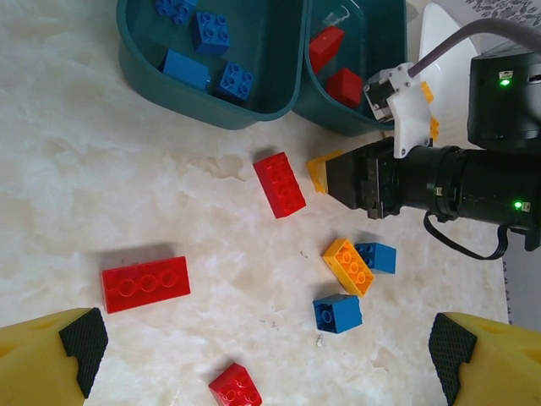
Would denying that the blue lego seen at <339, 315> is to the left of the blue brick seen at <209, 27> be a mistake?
no
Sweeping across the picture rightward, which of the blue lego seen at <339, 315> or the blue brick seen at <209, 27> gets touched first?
the blue brick
